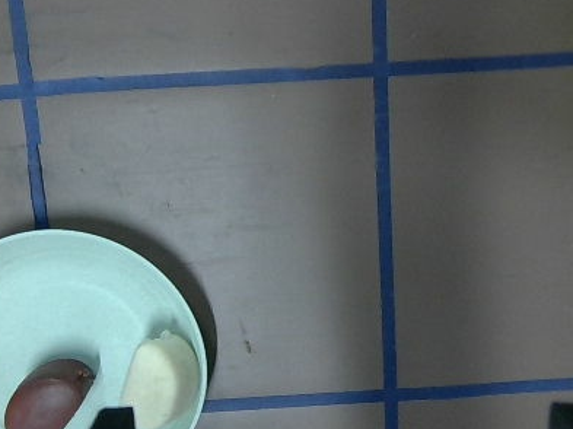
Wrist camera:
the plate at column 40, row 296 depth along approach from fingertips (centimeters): 31
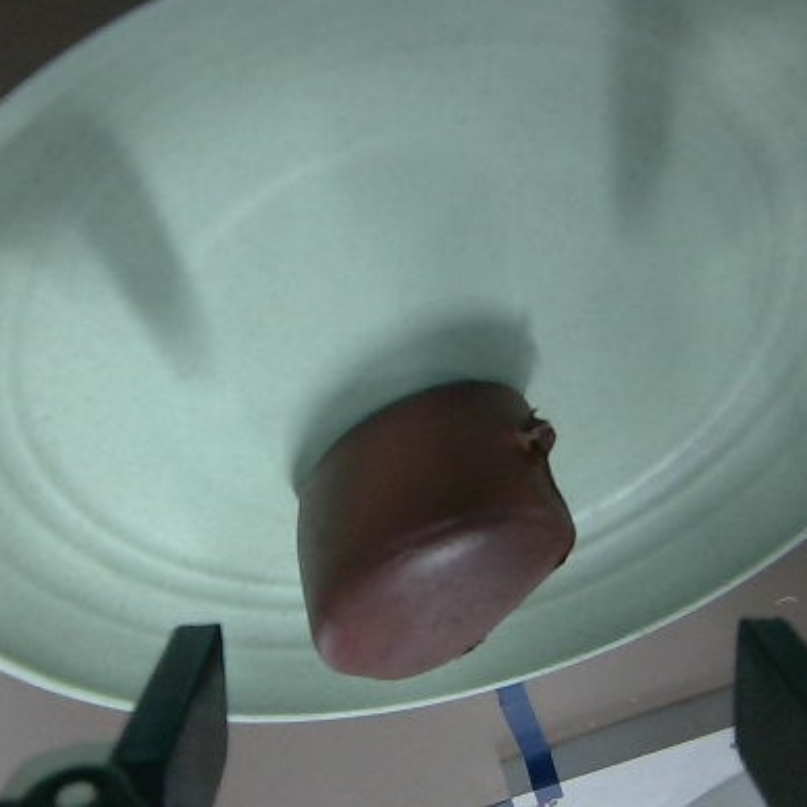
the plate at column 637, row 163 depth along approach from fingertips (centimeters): 1
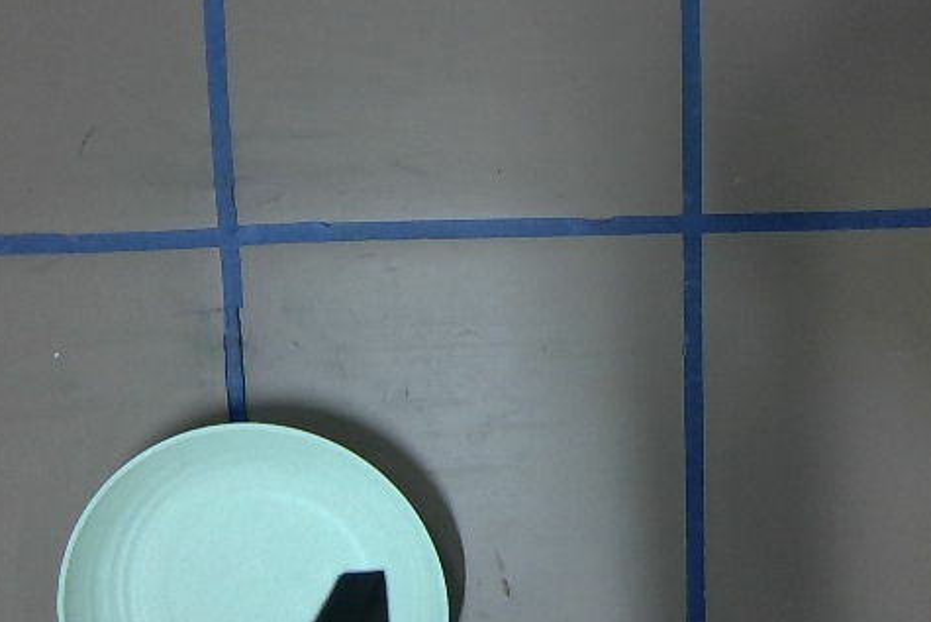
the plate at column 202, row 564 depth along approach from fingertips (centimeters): 31
